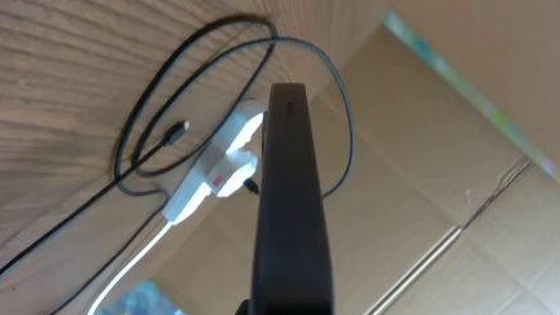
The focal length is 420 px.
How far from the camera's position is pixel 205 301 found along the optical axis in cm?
97.9

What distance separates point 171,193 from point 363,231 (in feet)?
1.719

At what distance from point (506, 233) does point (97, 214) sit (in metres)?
0.839

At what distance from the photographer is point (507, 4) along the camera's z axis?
1.805 ft

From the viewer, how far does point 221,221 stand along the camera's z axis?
971 millimetres

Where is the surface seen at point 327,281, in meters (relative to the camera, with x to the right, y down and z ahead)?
(0.007, 0.020, 0.066)

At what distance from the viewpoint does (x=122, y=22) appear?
0.205 metres

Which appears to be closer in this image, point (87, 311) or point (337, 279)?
point (87, 311)

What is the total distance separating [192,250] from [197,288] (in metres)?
0.090

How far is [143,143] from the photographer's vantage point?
0.330 m

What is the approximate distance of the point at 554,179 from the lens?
34.55 inches

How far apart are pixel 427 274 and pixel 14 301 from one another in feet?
2.600

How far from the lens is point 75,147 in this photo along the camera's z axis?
0.256m

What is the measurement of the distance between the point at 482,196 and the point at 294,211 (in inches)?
36.64

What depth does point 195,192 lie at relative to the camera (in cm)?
53.4

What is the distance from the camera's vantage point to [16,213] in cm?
25.7

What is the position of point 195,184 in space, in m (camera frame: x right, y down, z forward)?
(-0.106, 0.034, 0.529)

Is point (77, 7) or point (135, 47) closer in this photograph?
point (77, 7)

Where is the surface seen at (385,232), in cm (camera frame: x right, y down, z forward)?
(23.5, 16.7, 92.5)

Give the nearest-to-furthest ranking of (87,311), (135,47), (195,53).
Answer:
(135,47)
(195,53)
(87,311)

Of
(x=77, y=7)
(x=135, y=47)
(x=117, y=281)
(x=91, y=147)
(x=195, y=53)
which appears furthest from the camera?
(x=117, y=281)

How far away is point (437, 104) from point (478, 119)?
0.094 m

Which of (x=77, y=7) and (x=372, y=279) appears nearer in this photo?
(x=77, y=7)
